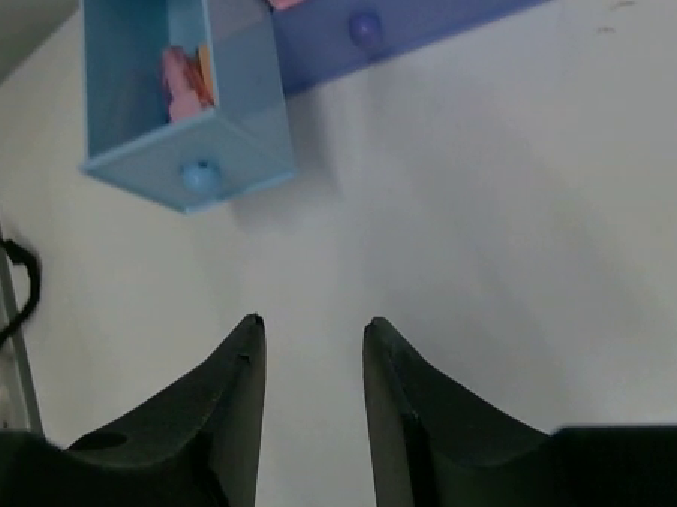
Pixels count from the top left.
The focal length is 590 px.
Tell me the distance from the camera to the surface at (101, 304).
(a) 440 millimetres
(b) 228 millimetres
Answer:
a
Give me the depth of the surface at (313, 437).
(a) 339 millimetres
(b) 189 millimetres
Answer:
a
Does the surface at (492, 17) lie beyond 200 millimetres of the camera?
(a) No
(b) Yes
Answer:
b
